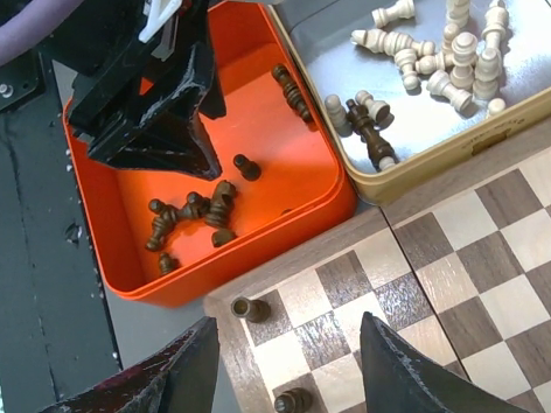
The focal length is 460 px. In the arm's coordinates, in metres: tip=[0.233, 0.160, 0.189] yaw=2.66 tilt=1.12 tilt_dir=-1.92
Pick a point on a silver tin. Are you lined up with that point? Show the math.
Silver tin: at (546, 23)
Going straight down, the gripper lands at: (353, 353)
Error right in the image ≈ 0.142 m
Error up in the image ≈ 0.231 m
Image right, in the arm's axes = (cos(yaw), sin(yaw)) = (cos(2.66), sin(2.66)) = (-0.886, 0.463)
Image up, in the arm's axes = (-sin(yaw), cos(yaw)) = (-0.463, -0.886)
Move = error right · image right + error up · image up = 0.142 · (-0.886, 0.463) + 0.231 · (-0.463, -0.886) = (-0.233, -0.139) m
Target = tip + move = (0.233, 0.160) + (-0.233, -0.139) = (0.000, 0.021) m
Length of the move = √((-0.233)² + (-0.139)²) = 0.271 m
Lined up (within 0.02 m)? 0.271 ≥ 0.02, so no
